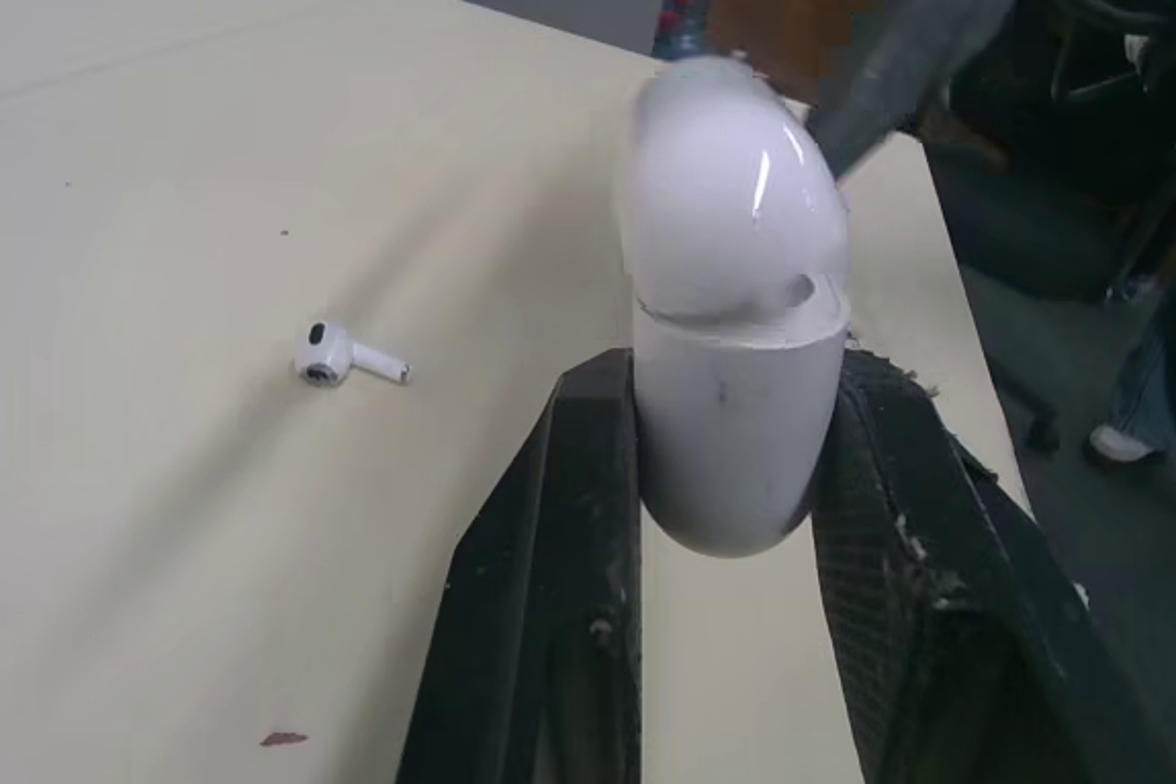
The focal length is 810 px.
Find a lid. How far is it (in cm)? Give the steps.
Pixel: (720, 205)
Opposite edges: (620, 194), (834, 185)
Apparent span = sqrt((834 - 620)**2 + (194 - 185)**2) = 214 px
Real span ~ 1.9 cm
Depth = focal length * real span / apparent span = 810 * 1.9 / 214 = 7.2 cm
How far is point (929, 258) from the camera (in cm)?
39.5
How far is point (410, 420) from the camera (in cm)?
20.6
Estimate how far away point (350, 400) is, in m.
0.207
